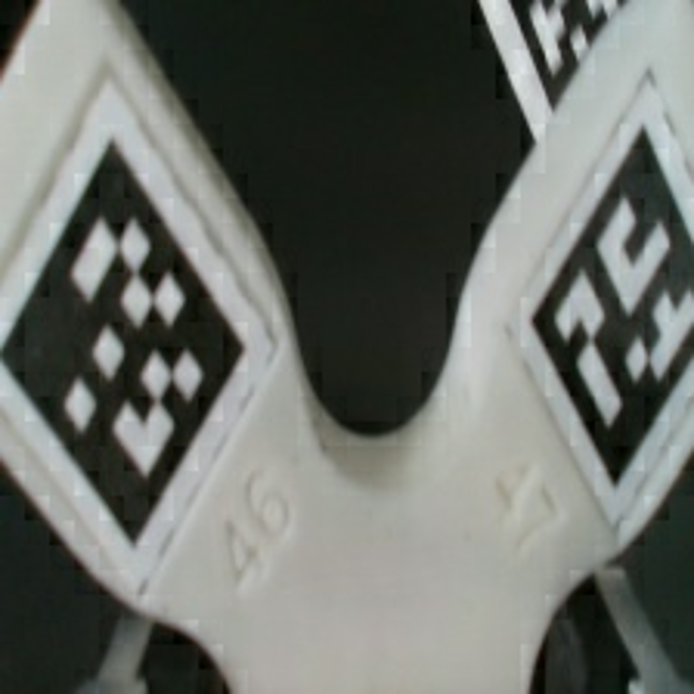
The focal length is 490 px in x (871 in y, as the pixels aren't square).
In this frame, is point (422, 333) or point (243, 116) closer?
point (243, 116)

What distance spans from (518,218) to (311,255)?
15.6cm

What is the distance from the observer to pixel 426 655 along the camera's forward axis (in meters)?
0.071

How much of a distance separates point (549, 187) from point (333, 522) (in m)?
0.037

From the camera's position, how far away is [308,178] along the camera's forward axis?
210mm

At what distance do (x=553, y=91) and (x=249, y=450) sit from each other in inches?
8.15

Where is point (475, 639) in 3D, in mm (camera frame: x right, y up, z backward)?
(18, -25, -72)

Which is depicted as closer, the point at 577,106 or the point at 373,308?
the point at 577,106

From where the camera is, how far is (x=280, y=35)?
0.202 meters

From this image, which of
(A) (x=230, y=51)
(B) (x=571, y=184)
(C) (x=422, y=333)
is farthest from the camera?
(C) (x=422, y=333)

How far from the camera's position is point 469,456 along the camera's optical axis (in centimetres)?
6.6

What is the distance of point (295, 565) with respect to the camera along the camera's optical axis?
6.7 centimetres

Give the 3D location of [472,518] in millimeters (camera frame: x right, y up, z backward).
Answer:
(17, -14, -68)

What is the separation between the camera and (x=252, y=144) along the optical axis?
0.671ft

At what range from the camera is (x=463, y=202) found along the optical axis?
0.731 ft

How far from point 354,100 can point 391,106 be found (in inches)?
0.65

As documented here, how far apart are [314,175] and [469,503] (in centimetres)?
15.5

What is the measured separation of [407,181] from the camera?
0.217 m

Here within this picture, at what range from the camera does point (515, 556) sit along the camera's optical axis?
0.069m

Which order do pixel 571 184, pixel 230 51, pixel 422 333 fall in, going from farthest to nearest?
1. pixel 422 333
2. pixel 230 51
3. pixel 571 184

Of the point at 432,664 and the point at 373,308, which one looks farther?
the point at 373,308

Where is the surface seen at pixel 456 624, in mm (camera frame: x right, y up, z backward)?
(15, -23, -71)
